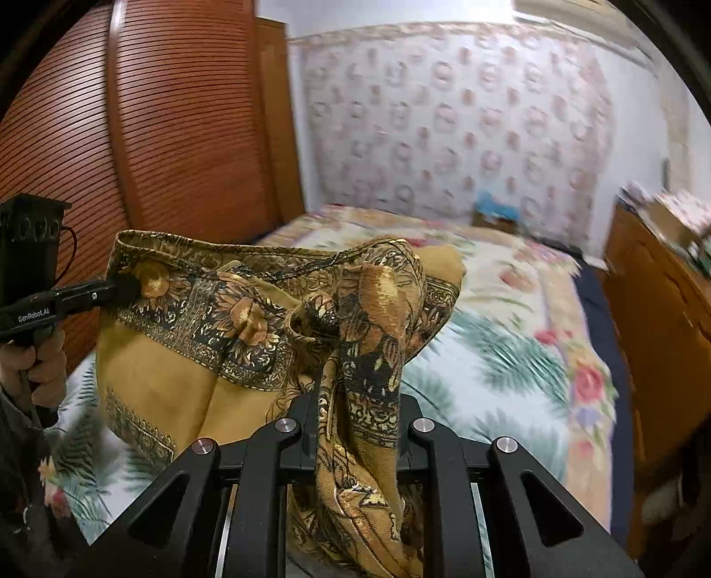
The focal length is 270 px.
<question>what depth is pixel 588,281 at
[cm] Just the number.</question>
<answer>82</answer>
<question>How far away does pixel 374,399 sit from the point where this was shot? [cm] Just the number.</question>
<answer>7</answer>
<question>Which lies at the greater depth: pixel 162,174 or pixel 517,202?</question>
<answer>pixel 517,202</answer>
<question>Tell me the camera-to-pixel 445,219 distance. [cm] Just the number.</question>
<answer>182</answer>
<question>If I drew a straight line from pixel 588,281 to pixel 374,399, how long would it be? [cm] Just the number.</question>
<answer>121</answer>
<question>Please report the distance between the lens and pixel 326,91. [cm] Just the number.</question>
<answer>158</answer>
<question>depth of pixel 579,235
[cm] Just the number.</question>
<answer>136</answer>
